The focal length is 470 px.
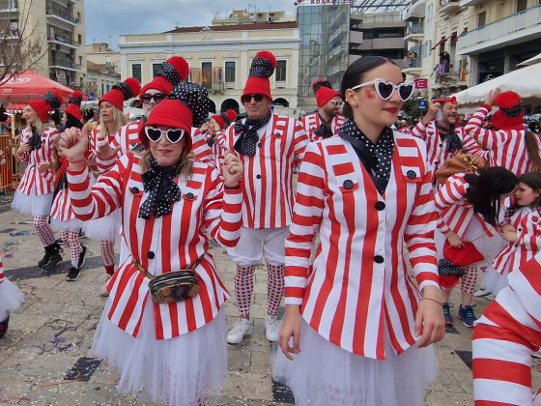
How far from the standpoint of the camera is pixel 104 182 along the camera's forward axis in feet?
8.56

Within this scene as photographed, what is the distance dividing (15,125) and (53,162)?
22.5 feet

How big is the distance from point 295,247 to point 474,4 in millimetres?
32326

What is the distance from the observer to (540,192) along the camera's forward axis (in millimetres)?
4071

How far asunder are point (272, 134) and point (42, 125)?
3.68 metres

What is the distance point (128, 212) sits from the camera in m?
2.54

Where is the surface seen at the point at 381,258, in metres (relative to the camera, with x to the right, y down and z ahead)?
(0.49, 0.25, 2.18)

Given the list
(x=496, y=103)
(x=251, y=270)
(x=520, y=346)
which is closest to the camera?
(x=520, y=346)

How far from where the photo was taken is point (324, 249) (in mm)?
2301

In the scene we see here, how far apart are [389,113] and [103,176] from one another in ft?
5.25

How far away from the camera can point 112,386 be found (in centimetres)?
346

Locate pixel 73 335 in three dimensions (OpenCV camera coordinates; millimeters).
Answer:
(-1812, 1219, 4207)

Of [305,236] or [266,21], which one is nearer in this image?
[305,236]

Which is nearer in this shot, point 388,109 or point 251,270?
point 388,109

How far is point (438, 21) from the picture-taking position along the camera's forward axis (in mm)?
37441

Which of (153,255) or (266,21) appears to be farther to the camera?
(266,21)

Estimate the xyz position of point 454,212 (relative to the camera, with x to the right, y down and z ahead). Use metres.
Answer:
(1.75, 0.08, 4.70)

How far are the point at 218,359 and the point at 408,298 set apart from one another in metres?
1.06

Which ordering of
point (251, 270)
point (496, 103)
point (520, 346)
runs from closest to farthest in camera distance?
point (520, 346) → point (251, 270) → point (496, 103)

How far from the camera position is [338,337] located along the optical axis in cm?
212

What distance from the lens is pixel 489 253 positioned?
463 centimetres

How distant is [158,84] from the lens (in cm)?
463

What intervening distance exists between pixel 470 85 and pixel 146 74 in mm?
30061
